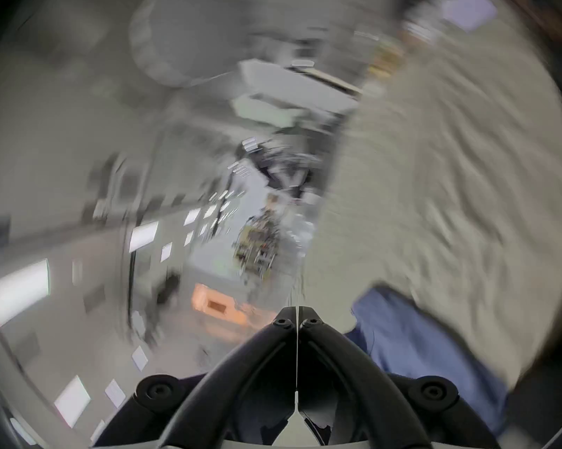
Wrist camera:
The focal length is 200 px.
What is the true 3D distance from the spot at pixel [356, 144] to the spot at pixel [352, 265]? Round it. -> 0.59 m
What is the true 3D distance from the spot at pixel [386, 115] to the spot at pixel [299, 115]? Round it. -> 3.49 m
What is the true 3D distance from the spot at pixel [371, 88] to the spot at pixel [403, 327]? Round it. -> 1.04 m
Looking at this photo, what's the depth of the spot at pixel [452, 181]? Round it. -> 0.28 m
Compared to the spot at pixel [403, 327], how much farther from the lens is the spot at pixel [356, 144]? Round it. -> 0.55 m
